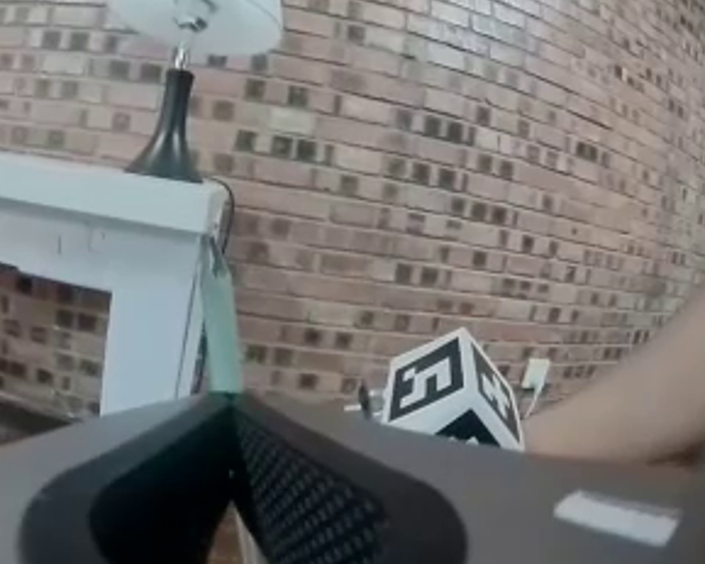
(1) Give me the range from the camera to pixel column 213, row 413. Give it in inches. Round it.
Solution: Pixel column 213, row 413 sits about 4 in away.
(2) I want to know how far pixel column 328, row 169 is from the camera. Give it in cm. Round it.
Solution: Depth: 82 cm.
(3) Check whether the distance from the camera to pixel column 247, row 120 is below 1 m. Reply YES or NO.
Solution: YES.
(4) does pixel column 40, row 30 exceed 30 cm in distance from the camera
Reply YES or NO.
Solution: YES.
